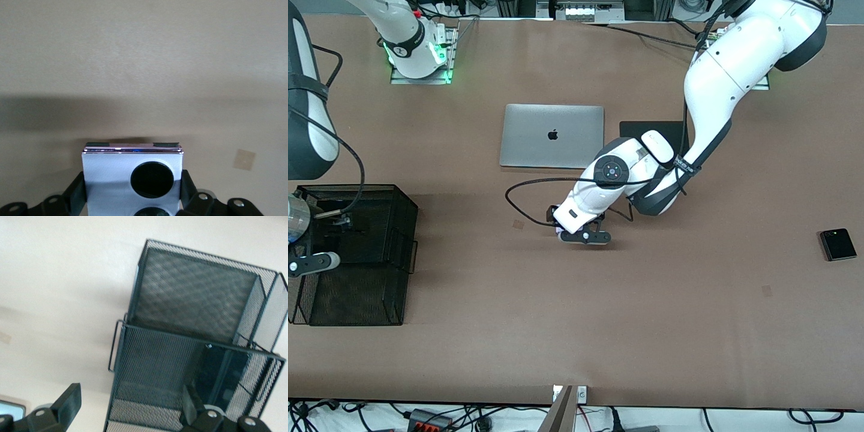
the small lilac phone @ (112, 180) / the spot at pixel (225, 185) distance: 14.8 centimetres
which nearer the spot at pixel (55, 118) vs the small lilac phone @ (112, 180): the small lilac phone @ (112, 180)
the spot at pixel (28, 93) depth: 14.1 centimetres
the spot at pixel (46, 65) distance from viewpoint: 14.2 centimetres
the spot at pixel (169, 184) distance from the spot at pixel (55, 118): 10.8 centimetres
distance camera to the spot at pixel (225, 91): 18.9 centimetres
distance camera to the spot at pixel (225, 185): 20.7 centimetres
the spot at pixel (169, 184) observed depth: 12.9 centimetres
